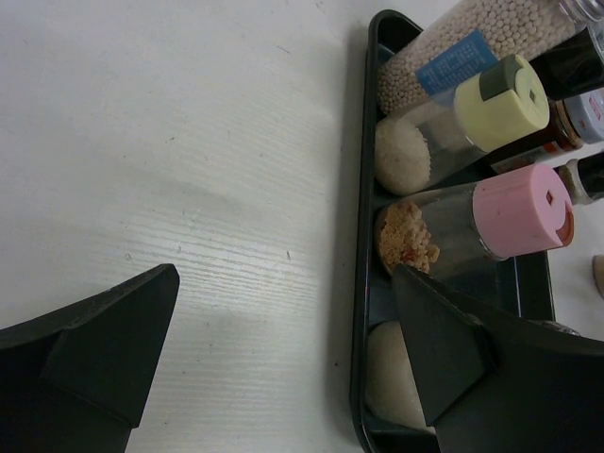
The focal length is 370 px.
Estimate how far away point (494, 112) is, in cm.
20.7
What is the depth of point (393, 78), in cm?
28.7
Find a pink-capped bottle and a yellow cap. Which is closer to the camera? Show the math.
Pink-capped bottle: at (441, 231), depth ≈ 22.5 cm
Yellow cap: at (502, 108), depth ≈ 20.3 cm
Depths: 20.3 < 22.5
Answer: yellow cap
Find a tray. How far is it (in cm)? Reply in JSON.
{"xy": [514, 285], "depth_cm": 36.1}
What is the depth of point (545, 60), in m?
0.249
